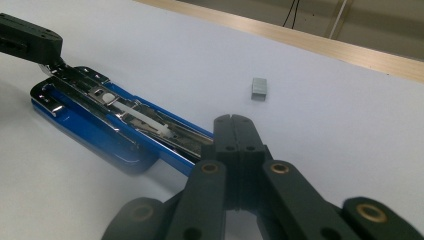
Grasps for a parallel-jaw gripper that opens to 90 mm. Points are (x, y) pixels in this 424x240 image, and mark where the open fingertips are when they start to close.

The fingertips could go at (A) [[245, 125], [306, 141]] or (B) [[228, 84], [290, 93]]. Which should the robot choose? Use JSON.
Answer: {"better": "B", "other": "misses"}

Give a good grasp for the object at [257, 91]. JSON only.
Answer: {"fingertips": [[240, 88], [277, 92]]}

